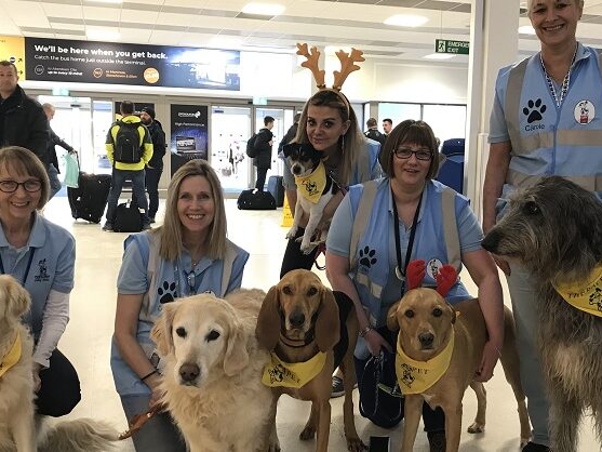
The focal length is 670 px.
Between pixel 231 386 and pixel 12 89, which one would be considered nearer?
pixel 231 386

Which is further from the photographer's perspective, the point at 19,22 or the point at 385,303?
the point at 19,22

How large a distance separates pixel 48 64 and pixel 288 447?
13338mm

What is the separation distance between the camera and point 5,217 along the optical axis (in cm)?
265

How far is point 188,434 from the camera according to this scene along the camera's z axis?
7.66 ft

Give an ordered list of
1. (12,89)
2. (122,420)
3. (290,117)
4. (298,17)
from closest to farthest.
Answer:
(122,420) < (12,89) < (298,17) < (290,117)

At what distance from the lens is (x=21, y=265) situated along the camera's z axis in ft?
8.76

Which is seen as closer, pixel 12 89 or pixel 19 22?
pixel 12 89

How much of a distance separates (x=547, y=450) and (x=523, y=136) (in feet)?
4.05

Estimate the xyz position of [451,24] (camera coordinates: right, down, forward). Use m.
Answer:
(2.70, -3.62, 12.02)

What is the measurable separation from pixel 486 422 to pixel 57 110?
1568 cm

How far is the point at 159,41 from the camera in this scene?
47.9 ft

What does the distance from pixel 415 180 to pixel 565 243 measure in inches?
32.5

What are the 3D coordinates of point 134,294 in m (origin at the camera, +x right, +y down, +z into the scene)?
(-0.65, 0.27, 2.65)

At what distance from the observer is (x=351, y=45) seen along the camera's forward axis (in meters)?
14.9

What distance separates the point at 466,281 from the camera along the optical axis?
6.45 meters

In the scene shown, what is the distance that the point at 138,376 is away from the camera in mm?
2642

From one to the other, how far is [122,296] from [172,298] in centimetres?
19

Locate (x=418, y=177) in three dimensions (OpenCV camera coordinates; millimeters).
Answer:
(478, -195, 2716)

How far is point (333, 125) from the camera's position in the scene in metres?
3.43

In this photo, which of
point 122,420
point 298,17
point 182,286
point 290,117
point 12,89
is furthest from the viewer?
point 290,117

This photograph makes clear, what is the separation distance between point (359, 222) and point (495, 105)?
28.7 inches

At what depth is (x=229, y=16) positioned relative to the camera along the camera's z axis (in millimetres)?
11798
